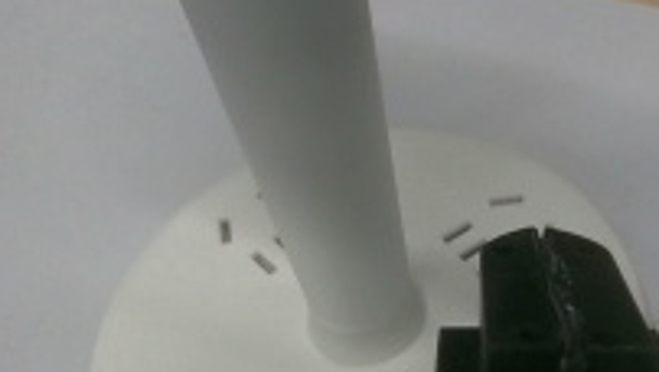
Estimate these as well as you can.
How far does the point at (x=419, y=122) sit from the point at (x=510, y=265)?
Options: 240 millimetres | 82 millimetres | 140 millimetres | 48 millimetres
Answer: 140 millimetres
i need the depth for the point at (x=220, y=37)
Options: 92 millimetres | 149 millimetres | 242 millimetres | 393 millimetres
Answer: 92 millimetres
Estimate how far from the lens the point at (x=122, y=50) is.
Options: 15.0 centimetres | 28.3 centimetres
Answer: 28.3 centimetres
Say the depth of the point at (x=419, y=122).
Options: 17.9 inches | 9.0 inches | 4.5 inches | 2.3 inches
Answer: 9.0 inches
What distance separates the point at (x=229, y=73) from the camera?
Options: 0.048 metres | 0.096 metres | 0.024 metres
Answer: 0.096 metres
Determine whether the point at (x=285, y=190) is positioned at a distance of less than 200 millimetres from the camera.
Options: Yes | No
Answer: Yes
